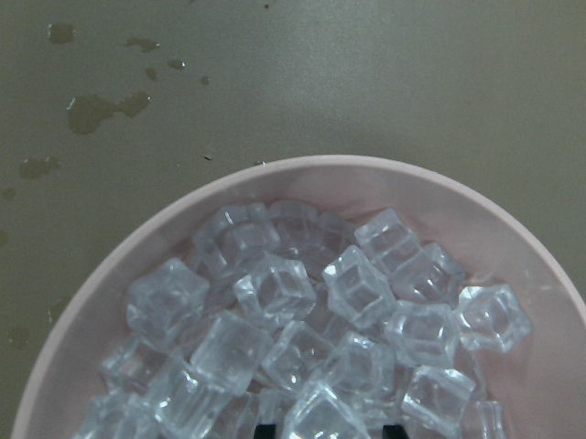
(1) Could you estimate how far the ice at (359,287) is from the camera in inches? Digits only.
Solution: 6.7
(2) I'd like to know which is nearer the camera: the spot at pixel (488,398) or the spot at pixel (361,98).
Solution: spot at pixel (488,398)
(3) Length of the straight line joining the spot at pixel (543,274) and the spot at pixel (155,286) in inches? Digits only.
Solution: 5.6
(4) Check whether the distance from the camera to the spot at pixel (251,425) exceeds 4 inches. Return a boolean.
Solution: true
